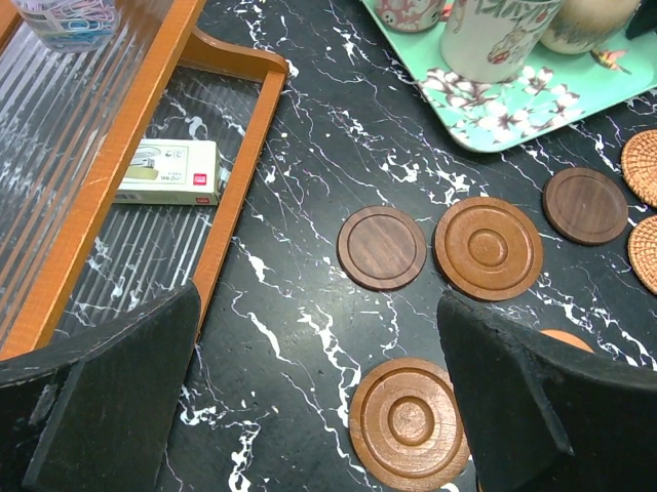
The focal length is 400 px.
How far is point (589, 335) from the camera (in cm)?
38.6
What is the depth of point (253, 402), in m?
0.358
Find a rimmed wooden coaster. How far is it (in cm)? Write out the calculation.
Pixel: (487, 243)
Opposite edges: (434, 249), (542, 249)
Apparent size = 542 - 434 = 108 px
True size ~ 11.0 cm
Distance from the camera = focal length * true size / apparent size = 400 * 11.0 / 108 = 40.7 cm
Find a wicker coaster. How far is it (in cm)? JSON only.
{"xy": [640, 153], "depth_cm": 45.0}
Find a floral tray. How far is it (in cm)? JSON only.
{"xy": [557, 89], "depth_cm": 47.6}
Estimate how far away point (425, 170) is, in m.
0.440
